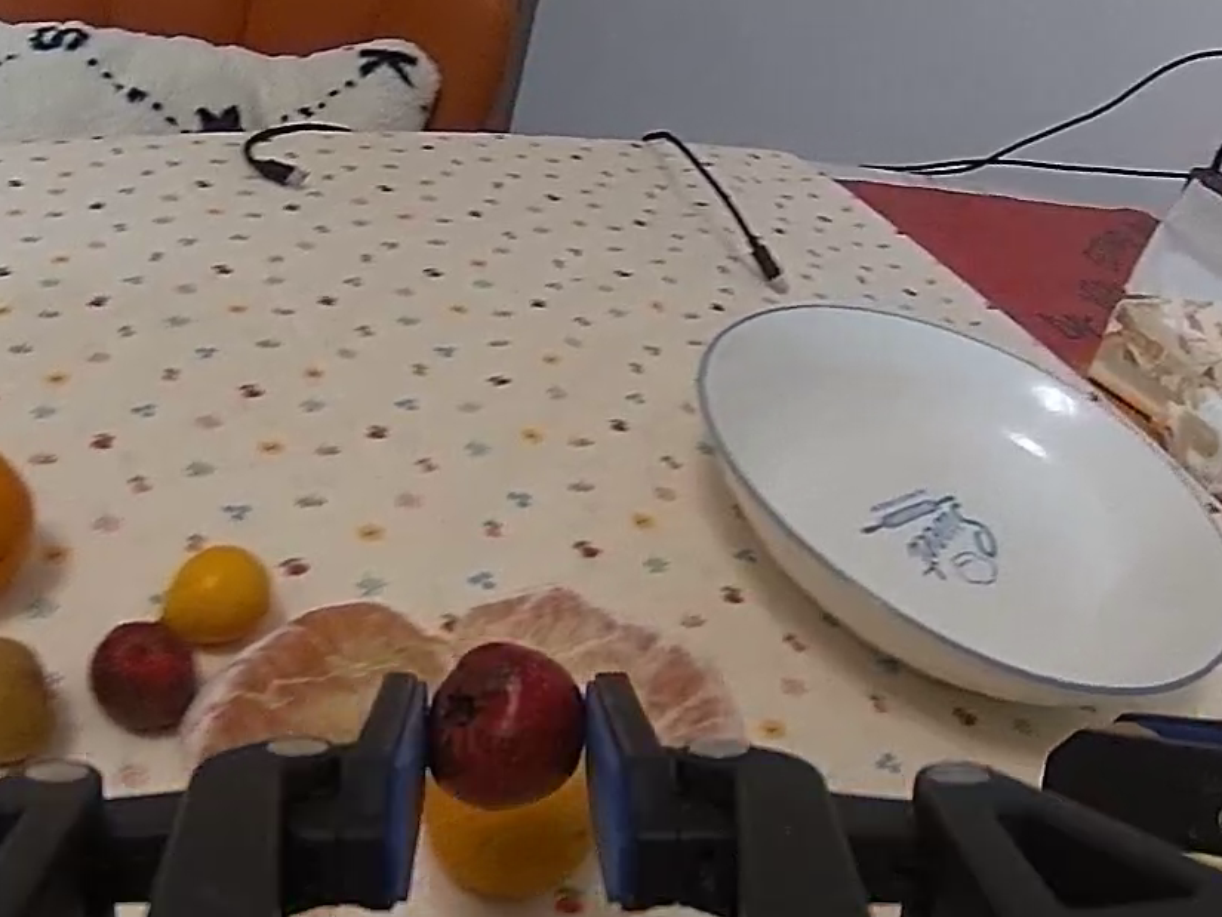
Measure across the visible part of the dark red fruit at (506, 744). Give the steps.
True size: about 2.3 cm
Endpoints: (506, 643), (506, 806)
Size in the image = 806 - 643 = 163 px
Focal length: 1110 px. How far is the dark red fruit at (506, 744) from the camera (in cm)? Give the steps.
Distance = focal length * true size / size in the image = 1110 * 2.3 / 163 = 15.7 cm
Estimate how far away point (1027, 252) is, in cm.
69.4
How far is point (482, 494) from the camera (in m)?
0.346
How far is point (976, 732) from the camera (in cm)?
29.8
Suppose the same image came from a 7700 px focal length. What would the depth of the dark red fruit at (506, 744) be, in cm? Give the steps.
Distance = focal length * true size / size in the image = 7700 * 2.3 / 163 = 108.7 cm
